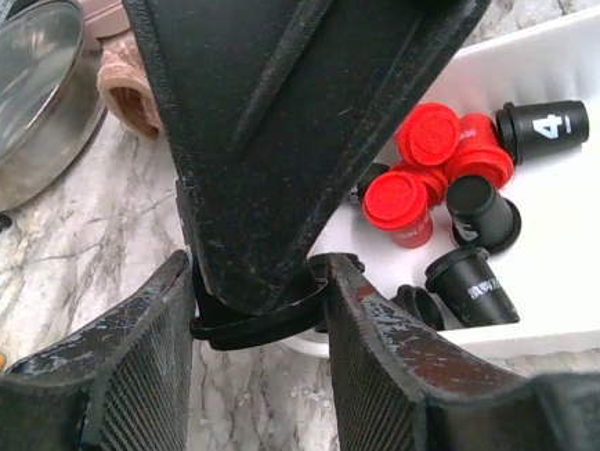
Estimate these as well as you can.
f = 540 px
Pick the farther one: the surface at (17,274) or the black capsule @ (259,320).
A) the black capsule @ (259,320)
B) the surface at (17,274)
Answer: B)
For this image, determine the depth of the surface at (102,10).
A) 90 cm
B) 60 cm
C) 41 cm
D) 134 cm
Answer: B)
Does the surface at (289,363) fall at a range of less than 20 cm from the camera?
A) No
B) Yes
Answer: A)
